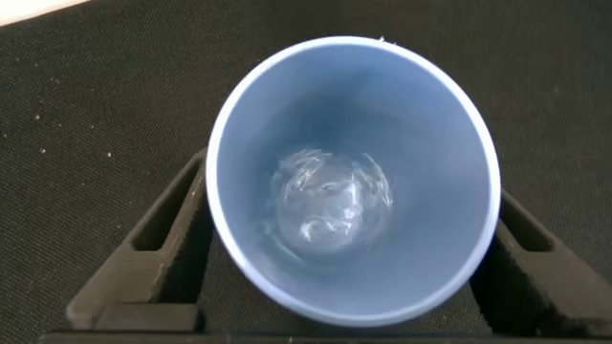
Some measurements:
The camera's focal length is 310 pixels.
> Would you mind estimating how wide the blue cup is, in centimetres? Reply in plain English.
I'd say 7.3 centimetres.
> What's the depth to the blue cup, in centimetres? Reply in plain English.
Maybe 13.5 centimetres.
